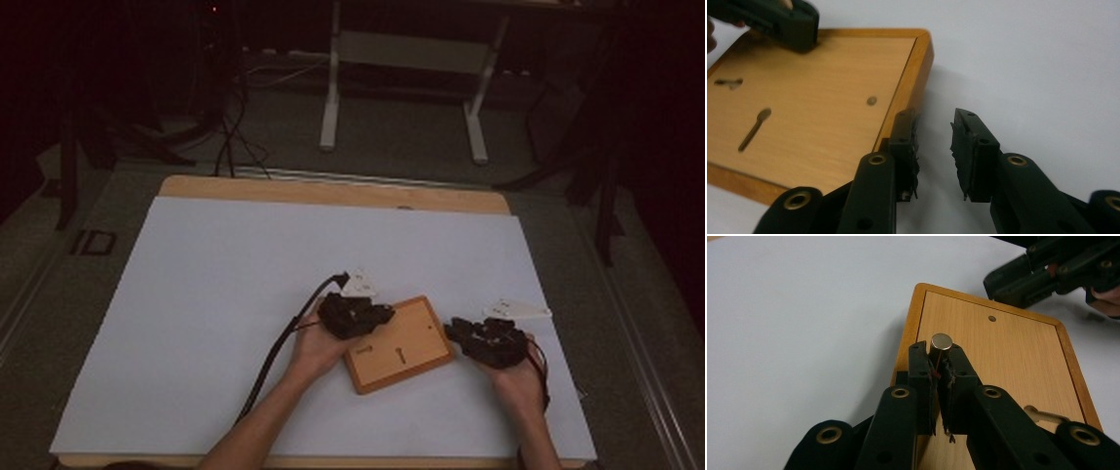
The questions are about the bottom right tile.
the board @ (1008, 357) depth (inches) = 5.0
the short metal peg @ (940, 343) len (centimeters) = 1.2
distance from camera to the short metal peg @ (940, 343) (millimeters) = 85
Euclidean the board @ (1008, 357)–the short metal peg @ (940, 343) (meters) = 0.062
